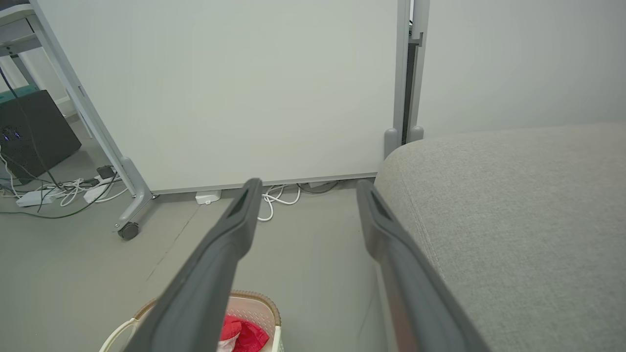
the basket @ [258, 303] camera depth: 44.3 centimeters.
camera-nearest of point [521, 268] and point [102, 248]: Point [521, 268].
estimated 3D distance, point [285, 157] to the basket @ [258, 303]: 48.8 centimeters.
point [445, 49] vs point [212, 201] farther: Point [212, 201].
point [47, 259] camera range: 81.6 centimeters.
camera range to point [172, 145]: 83.1 centimeters.
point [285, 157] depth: 82.7 centimeters.
